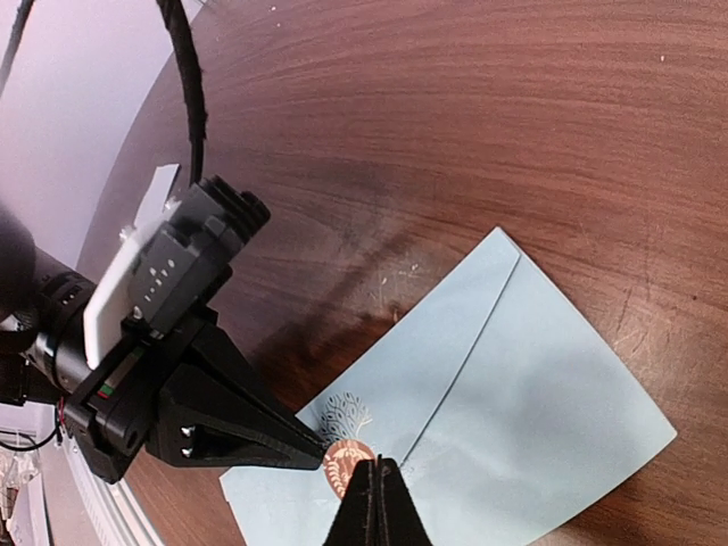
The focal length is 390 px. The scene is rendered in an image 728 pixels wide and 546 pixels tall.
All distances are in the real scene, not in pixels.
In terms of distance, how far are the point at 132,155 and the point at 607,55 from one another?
0.610m

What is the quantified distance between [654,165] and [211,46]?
54.5 centimetres

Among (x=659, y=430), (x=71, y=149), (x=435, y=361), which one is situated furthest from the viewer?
(x=71, y=149)

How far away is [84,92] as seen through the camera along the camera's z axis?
0.532 metres

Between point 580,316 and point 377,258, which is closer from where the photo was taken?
point 580,316

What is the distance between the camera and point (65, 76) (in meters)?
0.492

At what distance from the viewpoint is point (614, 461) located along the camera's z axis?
0.106 metres

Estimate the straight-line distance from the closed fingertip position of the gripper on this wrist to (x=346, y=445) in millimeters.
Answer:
14

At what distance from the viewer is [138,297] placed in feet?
0.365

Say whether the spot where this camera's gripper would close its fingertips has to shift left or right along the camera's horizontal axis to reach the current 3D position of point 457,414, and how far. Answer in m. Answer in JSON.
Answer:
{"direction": "right", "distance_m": 0.034}

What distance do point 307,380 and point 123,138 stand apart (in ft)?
2.291

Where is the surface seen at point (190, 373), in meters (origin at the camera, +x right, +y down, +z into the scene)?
(-0.073, 0.042, 0.142)

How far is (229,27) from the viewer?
436mm

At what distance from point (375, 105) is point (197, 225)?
15.6cm

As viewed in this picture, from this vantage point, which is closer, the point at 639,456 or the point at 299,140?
the point at 639,456

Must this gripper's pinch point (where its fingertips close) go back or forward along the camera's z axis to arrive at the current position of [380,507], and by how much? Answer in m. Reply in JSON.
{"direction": "back", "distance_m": 0.023}

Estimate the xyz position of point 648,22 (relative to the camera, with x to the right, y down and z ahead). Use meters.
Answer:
(0.144, -0.128, 0.133)

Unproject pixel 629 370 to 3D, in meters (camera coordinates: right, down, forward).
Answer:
(0.093, 0.036, 0.114)

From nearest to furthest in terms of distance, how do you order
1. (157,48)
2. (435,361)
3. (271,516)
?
(435,361) < (271,516) < (157,48)

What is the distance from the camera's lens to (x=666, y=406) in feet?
0.334

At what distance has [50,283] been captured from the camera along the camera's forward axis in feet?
0.471

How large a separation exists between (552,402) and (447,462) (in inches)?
1.91

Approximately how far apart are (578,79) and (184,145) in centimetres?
38.0

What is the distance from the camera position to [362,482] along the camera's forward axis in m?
0.078

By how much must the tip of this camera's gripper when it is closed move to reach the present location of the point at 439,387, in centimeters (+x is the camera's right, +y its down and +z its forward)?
(2.7, -0.6, 6.1)

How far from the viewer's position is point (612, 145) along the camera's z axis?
136 mm

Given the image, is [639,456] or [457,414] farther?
[457,414]
